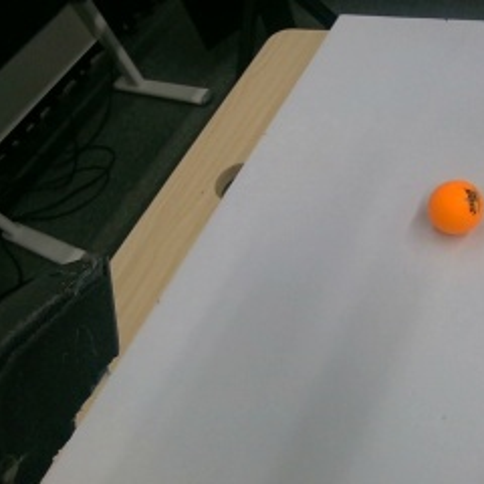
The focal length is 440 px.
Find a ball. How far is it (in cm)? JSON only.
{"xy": [454, 206], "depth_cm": 31.2}
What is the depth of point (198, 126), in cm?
156.7
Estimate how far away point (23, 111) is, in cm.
145.0
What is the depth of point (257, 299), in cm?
35.7
